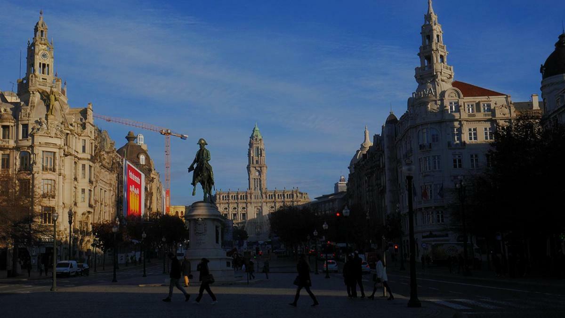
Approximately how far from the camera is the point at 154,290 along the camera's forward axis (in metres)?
32.4

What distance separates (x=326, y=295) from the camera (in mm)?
27172

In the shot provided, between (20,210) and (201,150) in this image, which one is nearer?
(201,150)

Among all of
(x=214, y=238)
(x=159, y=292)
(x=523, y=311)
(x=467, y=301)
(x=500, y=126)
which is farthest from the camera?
(x=500, y=126)

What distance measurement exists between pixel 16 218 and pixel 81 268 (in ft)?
46.7

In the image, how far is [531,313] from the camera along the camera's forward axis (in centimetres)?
1819

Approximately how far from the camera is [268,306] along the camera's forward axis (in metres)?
21.0

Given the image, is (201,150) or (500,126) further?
(500,126)

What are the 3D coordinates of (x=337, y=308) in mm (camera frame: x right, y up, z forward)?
(1765, -4777, 20172)

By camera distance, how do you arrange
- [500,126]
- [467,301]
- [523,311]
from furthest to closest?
[500,126] → [467,301] → [523,311]

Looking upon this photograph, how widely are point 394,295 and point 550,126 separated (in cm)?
4818

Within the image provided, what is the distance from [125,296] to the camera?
27859mm

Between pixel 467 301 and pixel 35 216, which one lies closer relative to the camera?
pixel 467 301

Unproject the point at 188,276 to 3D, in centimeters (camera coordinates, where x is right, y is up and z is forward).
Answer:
(-481, -600, 3238)

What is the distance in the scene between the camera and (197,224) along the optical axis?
4072 centimetres

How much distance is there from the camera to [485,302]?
22969 millimetres

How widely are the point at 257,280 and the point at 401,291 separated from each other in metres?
15.2

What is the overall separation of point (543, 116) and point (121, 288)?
53.6m

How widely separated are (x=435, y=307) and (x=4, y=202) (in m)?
46.1

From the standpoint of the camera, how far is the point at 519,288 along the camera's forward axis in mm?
31344

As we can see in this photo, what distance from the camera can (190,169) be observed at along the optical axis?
44500 mm

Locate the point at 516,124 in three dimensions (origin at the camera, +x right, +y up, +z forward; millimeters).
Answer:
(18118, 2700, 49000)

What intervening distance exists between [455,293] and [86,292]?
17946 millimetres
